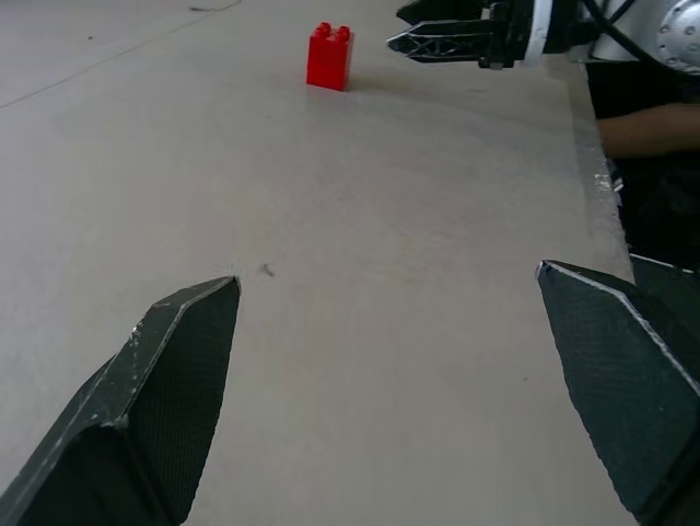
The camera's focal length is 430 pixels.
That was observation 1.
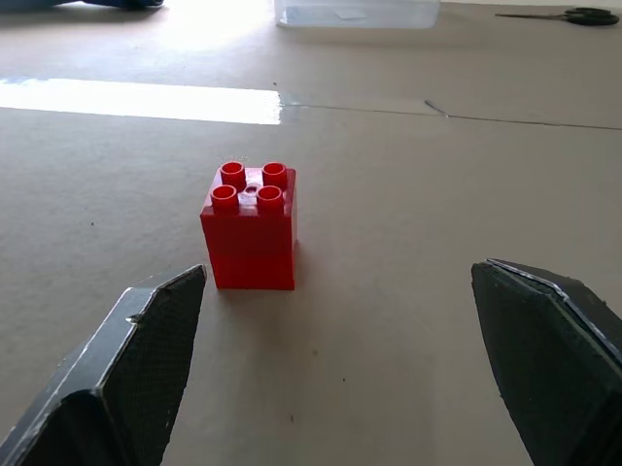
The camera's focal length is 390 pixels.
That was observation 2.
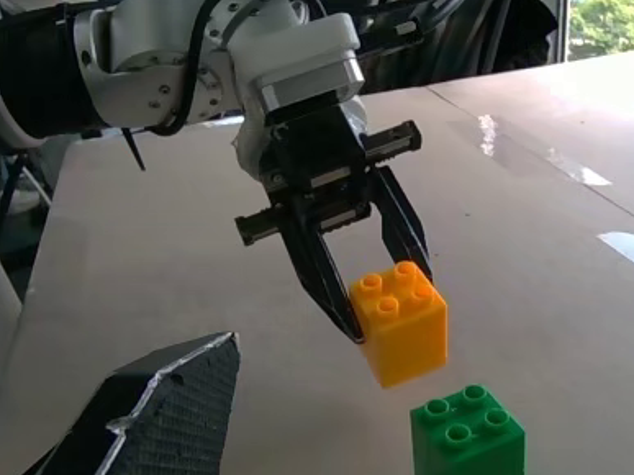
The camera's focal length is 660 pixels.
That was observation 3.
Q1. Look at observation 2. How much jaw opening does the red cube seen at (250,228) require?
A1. That'd be about 33mm.

